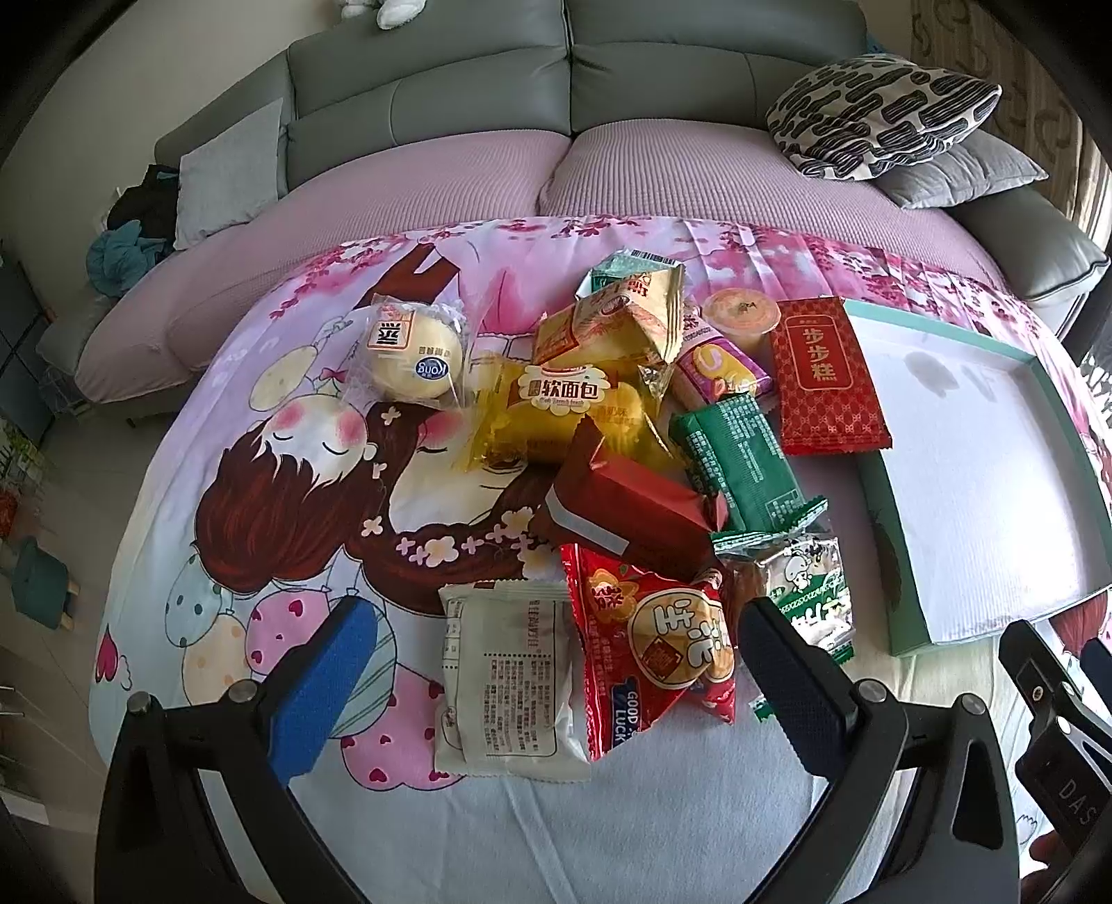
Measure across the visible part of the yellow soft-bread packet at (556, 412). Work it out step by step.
Real size ≈ 8.3 cm
Edge pixels: (477, 412), (652, 413)
Size in the image = sqrt((652 - 477)^2 + (413 - 412)^2) = 175 px
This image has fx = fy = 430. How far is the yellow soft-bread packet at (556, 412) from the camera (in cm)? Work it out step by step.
Distance = focal length * real size / size in the image = 430 * 8.3 / 175 = 20.4 cm
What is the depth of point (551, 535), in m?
0.181
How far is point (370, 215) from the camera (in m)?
0.482
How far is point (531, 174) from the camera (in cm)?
53.4
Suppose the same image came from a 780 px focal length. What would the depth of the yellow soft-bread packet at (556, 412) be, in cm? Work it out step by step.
Distance = focal length * real size / size in the image = 780 * 8.3 / 175 = 37.0 cm
